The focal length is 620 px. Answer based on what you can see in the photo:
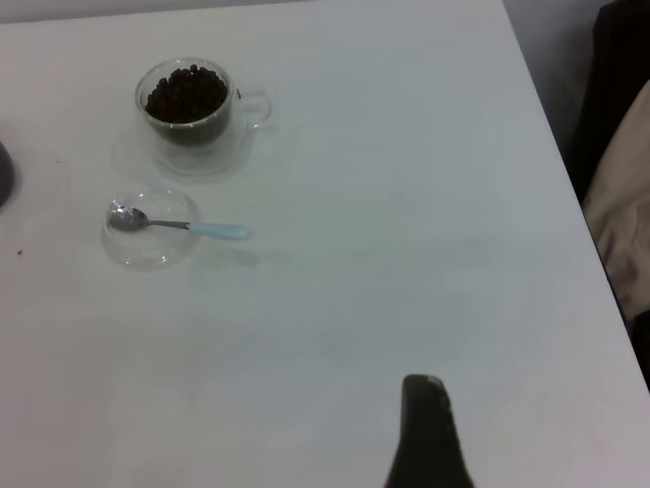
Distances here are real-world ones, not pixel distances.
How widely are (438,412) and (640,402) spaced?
43.9 cm

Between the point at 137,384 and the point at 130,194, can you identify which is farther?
the point at 130,194

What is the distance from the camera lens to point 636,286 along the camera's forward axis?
2.293 ft

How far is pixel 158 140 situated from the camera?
24.68 inches

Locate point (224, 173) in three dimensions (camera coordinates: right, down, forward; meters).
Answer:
(-0.094, -0.076, 0.612)

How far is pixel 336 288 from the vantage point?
53.8 cm

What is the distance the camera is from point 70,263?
0.561 m

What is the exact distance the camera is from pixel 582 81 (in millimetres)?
903

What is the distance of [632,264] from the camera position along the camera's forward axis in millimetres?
707

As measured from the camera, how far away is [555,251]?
1.812ft

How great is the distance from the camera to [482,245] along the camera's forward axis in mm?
558

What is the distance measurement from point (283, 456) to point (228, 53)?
455 mm

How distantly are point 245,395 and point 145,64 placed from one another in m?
0.408

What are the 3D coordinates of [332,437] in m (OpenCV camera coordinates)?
(0.010, 0.142, 0.469)

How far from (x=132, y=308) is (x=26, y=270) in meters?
0.109

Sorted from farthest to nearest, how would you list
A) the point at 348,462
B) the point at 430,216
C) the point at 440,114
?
the point at 440,114, the point at 430,216, the point at 348,462

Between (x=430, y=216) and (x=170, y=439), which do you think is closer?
(x=170, y=439)

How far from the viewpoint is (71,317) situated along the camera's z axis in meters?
0.531

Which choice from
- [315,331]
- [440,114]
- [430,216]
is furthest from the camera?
[440,114]

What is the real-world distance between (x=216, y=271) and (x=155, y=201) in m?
0.103

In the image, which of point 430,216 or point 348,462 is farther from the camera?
point 430,216

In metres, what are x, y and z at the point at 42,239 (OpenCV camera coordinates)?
(-0.256, -0.010, 0.575)

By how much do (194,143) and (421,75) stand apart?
0.264 metres
